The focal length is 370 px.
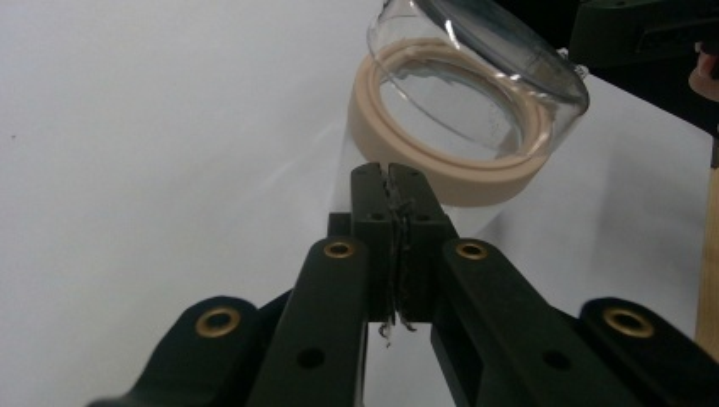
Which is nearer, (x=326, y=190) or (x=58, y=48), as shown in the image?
(x=326, y=190)

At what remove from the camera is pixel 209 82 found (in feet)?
0.843

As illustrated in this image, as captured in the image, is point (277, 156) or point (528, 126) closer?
point (528, 126)

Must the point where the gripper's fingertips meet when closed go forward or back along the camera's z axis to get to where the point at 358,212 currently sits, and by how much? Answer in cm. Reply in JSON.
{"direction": "back", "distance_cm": 1.9}

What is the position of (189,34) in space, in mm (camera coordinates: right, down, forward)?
(-131, -130, 282)

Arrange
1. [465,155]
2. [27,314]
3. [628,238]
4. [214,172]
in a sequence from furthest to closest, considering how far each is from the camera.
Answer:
1. [628,238]
2. [214,172]
3. [27,314]
4. [465,155]

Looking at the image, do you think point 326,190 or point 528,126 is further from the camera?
point 326,190

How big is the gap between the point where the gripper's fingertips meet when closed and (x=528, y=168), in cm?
5.8

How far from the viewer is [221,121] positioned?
0.238 m

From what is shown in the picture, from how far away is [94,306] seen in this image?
16.6 cm

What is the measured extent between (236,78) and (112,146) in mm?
93

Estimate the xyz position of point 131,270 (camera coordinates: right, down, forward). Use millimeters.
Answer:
(-111, 33, 177)

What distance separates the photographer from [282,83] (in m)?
0.267

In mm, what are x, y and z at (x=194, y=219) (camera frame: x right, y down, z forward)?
(-89, 9, 197)

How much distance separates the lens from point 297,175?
0.224 m

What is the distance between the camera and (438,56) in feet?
0.512

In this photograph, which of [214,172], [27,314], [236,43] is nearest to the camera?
[27,314]

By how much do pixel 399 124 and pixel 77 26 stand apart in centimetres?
28.1

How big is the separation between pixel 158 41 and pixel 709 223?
42.4 cm

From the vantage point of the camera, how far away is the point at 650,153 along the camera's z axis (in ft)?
0.959

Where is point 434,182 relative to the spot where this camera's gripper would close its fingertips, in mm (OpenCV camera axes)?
(21, -2, 16)

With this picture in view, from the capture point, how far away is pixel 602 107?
0.315 m

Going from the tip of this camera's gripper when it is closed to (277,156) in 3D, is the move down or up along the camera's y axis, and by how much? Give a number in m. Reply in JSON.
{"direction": "up", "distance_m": 0.024}

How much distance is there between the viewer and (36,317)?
160 mm

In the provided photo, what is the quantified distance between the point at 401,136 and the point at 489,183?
3.3 centimetres

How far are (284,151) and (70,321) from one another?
0.449 ft

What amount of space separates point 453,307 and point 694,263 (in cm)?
25.7
